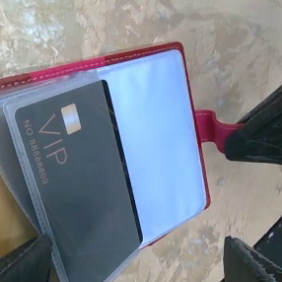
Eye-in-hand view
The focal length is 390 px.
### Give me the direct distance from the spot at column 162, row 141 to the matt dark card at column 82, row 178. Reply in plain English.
Around 5.9 cm.

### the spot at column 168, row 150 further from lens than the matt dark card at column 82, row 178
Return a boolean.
True

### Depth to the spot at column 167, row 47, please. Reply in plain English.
Estimated at 21.7 cm.

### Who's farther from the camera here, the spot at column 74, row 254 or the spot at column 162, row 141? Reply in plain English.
The spot at column 162, row 141, it's more distant.

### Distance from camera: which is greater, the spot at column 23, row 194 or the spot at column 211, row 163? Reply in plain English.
The spot at column 211, row 163 is deeper.

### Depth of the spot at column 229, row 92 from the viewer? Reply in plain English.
Maybe 26.8 cm.

